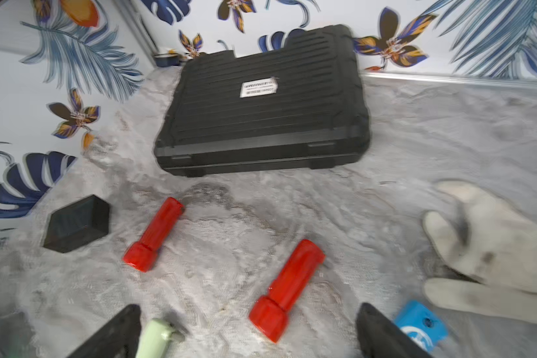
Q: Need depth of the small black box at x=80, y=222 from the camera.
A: About 41.1 centimeters.
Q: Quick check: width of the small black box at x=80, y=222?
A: Approximately 8.0 centimeters.
